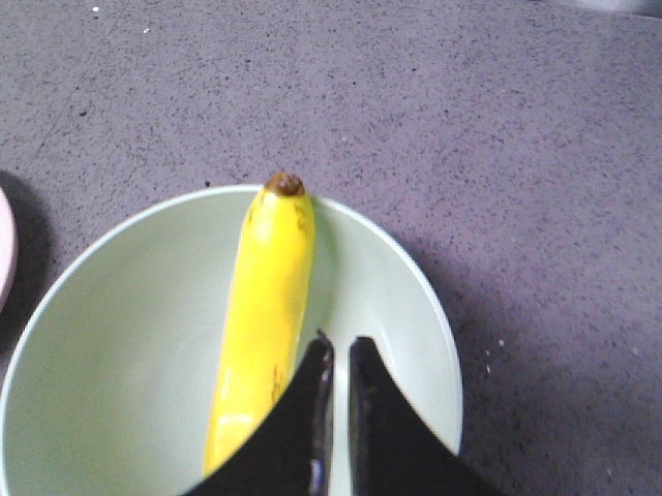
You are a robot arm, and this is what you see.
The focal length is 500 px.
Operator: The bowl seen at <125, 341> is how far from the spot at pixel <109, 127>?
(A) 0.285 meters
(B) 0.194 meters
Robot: (B) 0.194 meters
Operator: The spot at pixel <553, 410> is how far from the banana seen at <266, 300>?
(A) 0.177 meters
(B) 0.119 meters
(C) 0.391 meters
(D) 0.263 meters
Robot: (A) 0.177 meters
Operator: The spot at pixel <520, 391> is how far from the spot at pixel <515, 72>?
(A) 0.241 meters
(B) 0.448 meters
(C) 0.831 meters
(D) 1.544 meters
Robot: (A) 0.241 meters
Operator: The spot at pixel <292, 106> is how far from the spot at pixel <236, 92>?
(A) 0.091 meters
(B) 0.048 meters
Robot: (B) 0.048 meters
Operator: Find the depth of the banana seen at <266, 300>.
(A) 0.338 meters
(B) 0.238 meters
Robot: (B) 0.238 meters
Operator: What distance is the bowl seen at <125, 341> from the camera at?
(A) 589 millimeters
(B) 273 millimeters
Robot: (B) 273 millimeters
